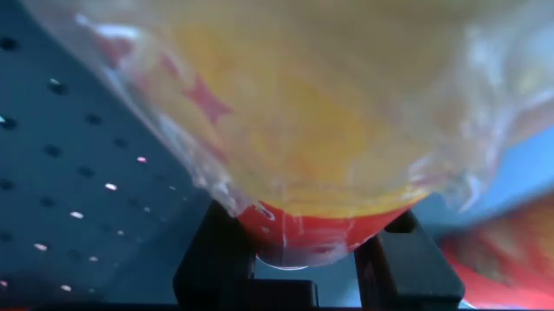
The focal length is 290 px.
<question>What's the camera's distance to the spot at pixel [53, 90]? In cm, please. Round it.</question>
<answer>12cm</answer>
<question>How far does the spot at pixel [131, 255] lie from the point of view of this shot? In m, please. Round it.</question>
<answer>0.23m</answer>
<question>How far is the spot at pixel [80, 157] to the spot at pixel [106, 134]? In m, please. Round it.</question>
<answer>0.02m</answer>
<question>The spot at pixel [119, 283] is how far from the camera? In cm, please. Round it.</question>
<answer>23cm</answer>
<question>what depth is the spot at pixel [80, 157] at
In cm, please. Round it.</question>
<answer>15cm</answer>
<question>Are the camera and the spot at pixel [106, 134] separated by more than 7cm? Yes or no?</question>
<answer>Yes</answer>
